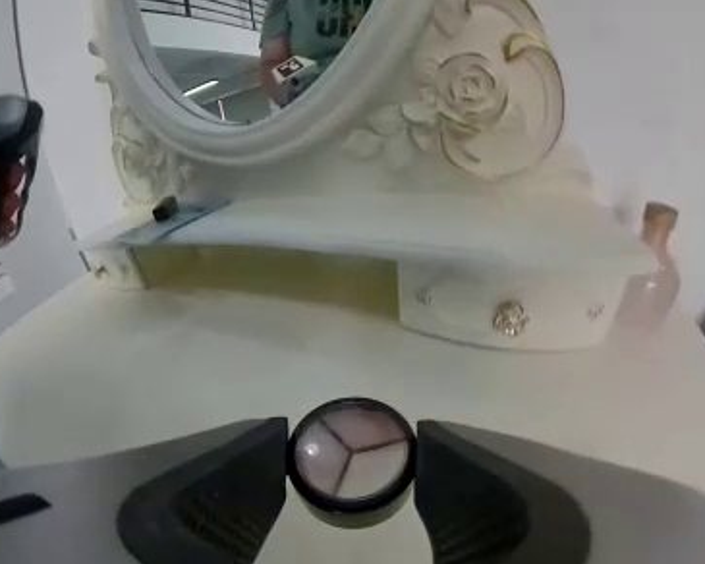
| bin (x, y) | can't see any bin |
| round compact in view | Y |
